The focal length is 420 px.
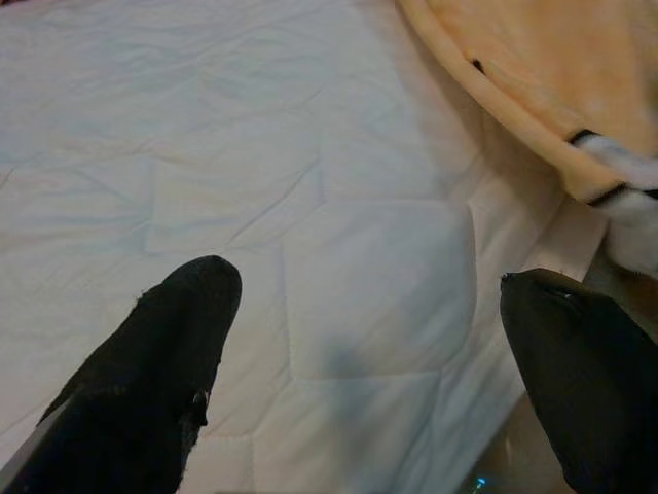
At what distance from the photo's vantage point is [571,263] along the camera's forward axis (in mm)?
277

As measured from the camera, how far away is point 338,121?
0.895 ft

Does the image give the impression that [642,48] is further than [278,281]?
Yes

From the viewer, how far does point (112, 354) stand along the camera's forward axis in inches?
2.52

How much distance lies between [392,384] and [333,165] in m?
0.132

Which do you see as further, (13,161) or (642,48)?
(13,161)

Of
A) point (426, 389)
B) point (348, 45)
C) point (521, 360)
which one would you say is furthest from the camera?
point (348, 45)

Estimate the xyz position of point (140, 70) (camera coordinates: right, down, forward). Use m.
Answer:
(-0.161, -0.147, 0.346)

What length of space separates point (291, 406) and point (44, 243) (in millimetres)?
203

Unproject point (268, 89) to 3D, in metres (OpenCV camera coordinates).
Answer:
(-0.047, -0.114, 0.300)

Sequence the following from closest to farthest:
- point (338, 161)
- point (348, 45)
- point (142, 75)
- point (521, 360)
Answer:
point (521, 360) < point (338, 161) < point (348, 45) < point (142, 75)

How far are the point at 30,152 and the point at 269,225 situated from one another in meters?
0.225

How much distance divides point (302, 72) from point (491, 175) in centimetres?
15.1

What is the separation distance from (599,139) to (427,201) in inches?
3.62

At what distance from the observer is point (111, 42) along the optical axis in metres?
0.376

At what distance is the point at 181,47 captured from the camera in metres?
0.347

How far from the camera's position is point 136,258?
25.6 centimetres

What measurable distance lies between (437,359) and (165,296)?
6.83 inches

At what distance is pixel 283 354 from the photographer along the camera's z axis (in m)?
0.216

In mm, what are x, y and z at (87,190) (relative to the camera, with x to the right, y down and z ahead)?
(-172, -40, 292)

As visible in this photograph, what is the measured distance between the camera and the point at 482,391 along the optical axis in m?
0.228

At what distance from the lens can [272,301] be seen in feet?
0.746

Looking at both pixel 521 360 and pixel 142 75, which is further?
pixel 142 75
